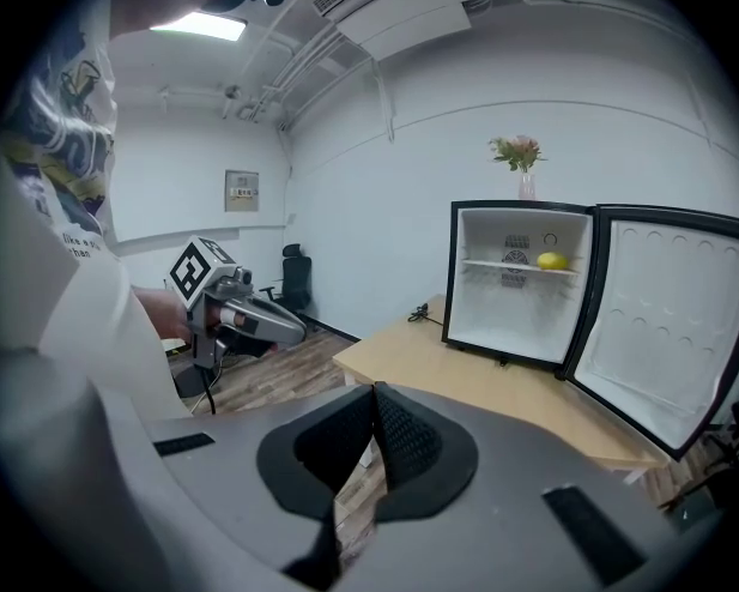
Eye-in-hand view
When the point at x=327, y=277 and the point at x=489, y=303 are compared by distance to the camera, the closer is the point at x=489, y=303.
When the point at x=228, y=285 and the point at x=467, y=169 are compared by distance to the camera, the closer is the point at x=228, y=285.
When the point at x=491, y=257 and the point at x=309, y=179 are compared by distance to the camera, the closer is the point at x=491, y=257.
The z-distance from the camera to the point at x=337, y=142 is 1.598 m.
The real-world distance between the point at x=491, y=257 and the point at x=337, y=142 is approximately 2.002 m.
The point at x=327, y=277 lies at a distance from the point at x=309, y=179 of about 1.282 m.
